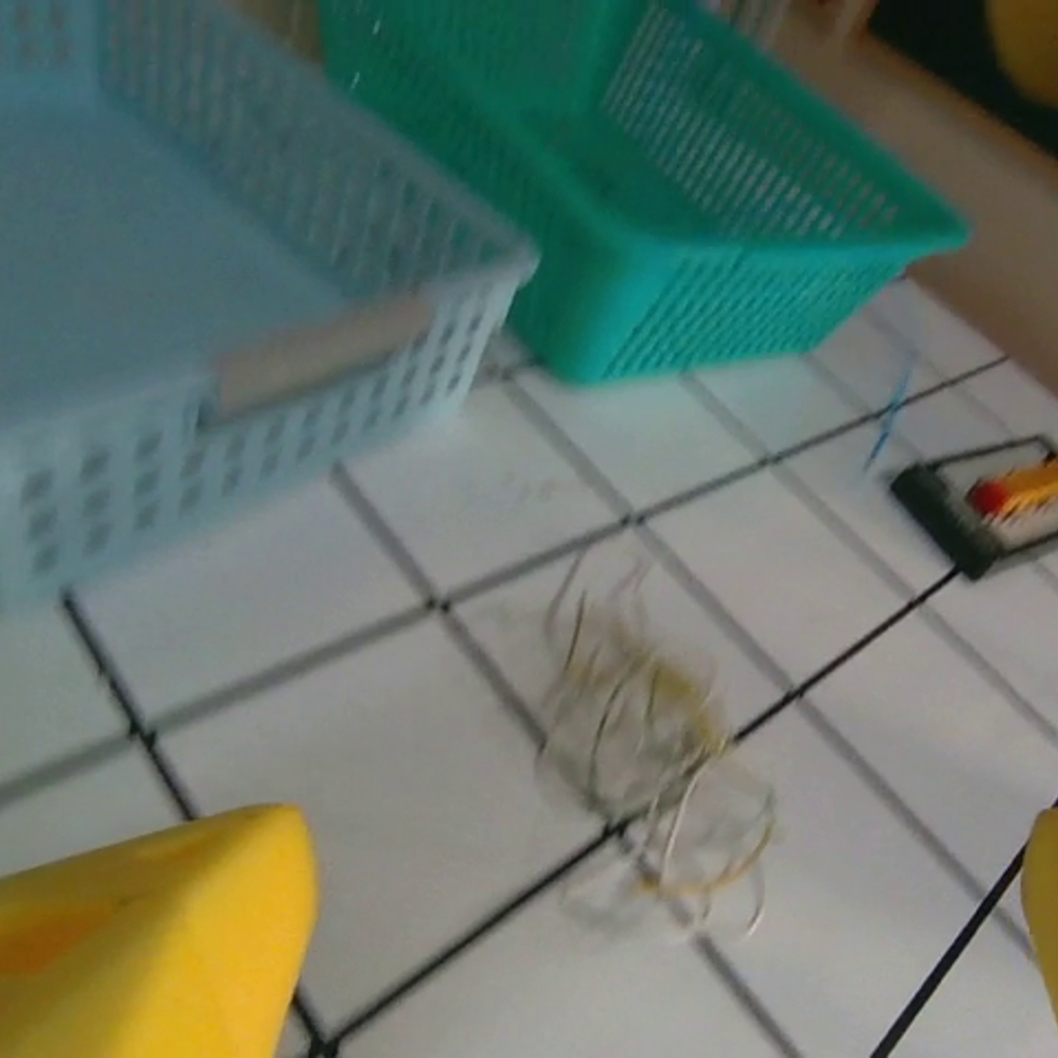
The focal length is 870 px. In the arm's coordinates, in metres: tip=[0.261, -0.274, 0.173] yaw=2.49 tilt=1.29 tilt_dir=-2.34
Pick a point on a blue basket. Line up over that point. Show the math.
Blue basket: pixel (175, 474)
Going straight down, the gripper lands: below the image
Error right in the image ~ -0.107 m
Error up in the image ~ 0.156 m
Image right, in the arm's axes = (cos(yaw), sin(yaw)) = (cos(2.49), sin(2.49)) = (-0.795, 0.606)
Image up, in the arm's axes = (-sin(yaw), cos(yaw)) = (-0.606, -0.795)
Move = error right * image right + error up * image up = -0.107 * (-0.795, 0.606) + 0.156 * (-0.606, -0.795) = (-0.009, -0.189) m
New position = tip + move = (0.261, -0.274) + (-0.009, -0.189) = (0.252, -0.463) m
Length of the move = sqrt((-0.009)**2 + (-0.189)**2) = 0.189 m
Lined up to begin with (within 0.02 m)? 0.189 >= 0.02, so no
